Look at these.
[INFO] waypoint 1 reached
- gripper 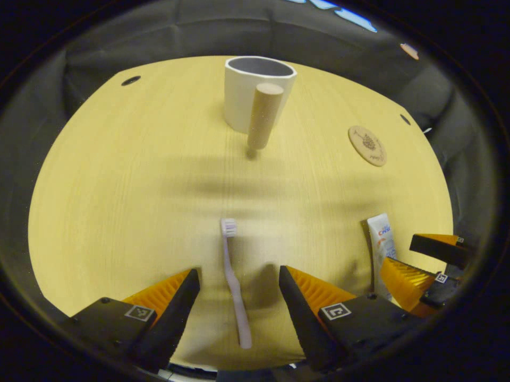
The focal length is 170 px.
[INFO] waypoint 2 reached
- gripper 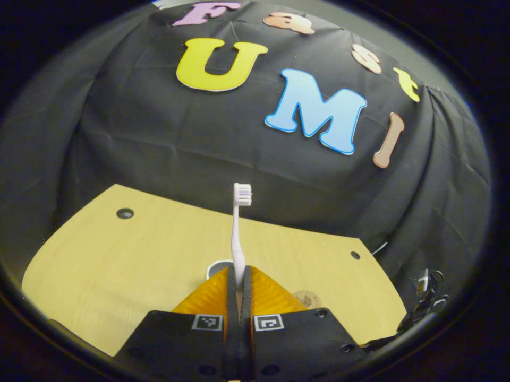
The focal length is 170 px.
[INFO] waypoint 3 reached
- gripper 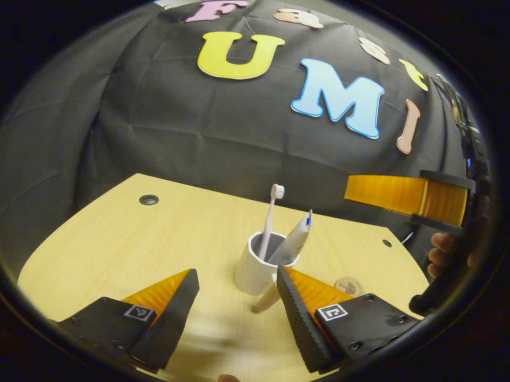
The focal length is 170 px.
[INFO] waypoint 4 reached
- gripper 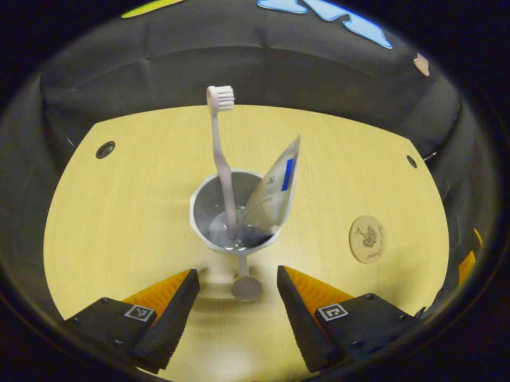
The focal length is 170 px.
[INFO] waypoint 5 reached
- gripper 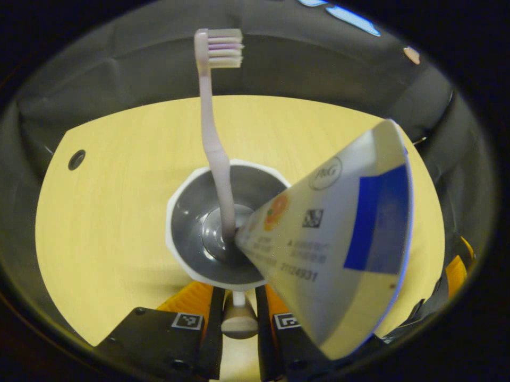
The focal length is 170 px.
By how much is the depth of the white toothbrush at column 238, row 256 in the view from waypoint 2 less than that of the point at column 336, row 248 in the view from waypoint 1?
4.0 cm.
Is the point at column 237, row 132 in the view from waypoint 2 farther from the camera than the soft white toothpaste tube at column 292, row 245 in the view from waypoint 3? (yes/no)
Yes.
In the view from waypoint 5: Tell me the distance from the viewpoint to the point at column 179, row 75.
30.6 cm.
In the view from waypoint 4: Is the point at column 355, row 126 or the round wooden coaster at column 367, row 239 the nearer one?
The round wooden coaster at column 367, row 239.
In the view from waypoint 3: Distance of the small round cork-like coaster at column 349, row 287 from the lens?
29.7 cm.
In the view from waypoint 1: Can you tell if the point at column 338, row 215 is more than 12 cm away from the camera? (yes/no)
Yes.
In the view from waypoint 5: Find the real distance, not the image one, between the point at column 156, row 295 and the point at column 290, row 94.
59.9 cm.
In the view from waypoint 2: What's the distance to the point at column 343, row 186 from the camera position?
71.4 cm.
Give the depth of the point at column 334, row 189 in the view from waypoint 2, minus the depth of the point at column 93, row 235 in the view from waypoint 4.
53.9 cm.
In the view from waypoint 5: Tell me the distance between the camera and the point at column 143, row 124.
30.0 cm.
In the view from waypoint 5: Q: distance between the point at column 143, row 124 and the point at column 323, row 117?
43.7 cm.
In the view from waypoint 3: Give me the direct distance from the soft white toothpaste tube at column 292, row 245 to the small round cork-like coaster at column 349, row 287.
25.7 cm.
